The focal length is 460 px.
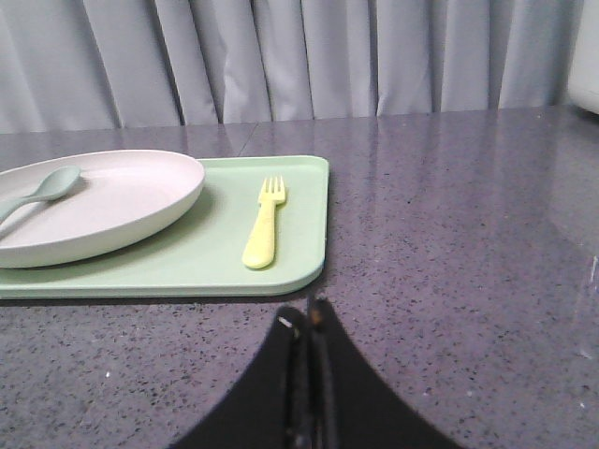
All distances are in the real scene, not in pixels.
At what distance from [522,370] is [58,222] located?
384 millimetres

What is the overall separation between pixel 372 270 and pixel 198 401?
0.145 metres

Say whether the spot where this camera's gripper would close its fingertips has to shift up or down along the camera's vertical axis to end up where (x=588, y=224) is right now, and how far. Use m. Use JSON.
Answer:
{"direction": "up", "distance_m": 0.024}

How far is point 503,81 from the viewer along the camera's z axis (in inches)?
27.84

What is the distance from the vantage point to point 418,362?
0.762 feet

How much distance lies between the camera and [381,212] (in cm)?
39.8

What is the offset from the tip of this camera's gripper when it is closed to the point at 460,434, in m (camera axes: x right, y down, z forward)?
(0.065, 0.060, 0.077)

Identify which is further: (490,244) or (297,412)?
(490,244)

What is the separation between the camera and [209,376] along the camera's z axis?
23.3 centimetres

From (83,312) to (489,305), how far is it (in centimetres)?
24.7

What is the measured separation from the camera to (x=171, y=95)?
0.750 meters

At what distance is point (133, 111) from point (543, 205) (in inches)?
24.54

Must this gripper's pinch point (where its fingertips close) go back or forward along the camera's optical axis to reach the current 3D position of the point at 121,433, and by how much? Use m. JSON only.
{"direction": "forward", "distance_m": 0.089}

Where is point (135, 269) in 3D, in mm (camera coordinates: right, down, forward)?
(-116, 40, 332)

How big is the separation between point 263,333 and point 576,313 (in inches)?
6.87

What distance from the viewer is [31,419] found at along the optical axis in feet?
0.707

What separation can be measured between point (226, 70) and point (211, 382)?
58.9 centimetres

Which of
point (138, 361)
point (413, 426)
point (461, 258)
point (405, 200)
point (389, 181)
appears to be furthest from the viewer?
point (389, 181)

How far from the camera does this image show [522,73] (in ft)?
2.287

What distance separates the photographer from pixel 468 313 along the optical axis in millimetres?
264

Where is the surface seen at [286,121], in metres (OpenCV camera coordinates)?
(-0.016, -0.150, 0.750)

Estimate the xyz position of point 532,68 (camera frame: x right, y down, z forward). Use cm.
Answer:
(35.2, -21.6, 69.4)

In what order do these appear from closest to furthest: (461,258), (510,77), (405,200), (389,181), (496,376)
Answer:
(496,376) → (461,258) → (405,200) → (389,181) → (510,77)

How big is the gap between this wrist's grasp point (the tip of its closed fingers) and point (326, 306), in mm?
13

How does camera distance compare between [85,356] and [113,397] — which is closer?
[113,397]

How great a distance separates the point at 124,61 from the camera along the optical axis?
72.1 centimetres

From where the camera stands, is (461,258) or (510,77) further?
(510,77)
